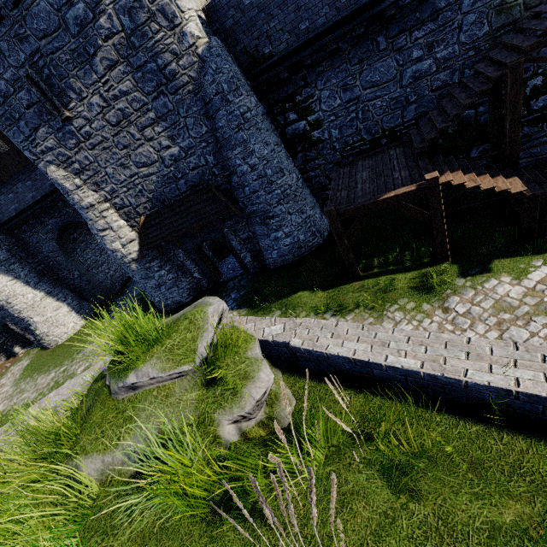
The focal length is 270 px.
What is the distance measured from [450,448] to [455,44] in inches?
502

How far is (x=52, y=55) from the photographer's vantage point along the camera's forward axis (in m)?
9.96

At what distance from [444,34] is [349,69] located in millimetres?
3146

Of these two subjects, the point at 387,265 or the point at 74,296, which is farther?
the point at 74,296

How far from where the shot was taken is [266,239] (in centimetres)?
1366

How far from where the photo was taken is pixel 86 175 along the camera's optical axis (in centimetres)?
1280

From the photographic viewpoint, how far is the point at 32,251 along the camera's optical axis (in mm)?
20438

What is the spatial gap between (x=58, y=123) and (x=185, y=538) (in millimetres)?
14870

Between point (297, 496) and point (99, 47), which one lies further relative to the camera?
point (99, 47)

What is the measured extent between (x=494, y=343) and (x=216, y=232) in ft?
42.7

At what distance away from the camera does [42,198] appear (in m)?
17.0

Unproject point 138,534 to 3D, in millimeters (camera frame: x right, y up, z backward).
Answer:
(-1436, -2767, -2898)

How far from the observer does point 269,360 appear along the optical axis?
448 cm

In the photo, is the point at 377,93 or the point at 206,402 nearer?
the point at 206,402

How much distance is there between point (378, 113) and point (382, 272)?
22.1 feet

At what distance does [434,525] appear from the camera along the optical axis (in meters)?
2.04

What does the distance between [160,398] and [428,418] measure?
3.22 metres

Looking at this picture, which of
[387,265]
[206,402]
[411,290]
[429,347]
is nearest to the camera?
[429,347]

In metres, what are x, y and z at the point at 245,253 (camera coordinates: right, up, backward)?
(-1.50, 1.08, -14.74)

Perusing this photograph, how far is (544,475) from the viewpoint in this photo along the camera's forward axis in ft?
7.21

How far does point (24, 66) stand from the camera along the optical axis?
10234 millimetres

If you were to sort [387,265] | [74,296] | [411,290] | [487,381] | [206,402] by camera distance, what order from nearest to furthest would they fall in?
1. [487,381]
2. [206,402]
3. [411,290]
4. [387,265]
5. [74,296]

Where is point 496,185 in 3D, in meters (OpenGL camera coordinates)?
(6.17, 2.43, -7.57)
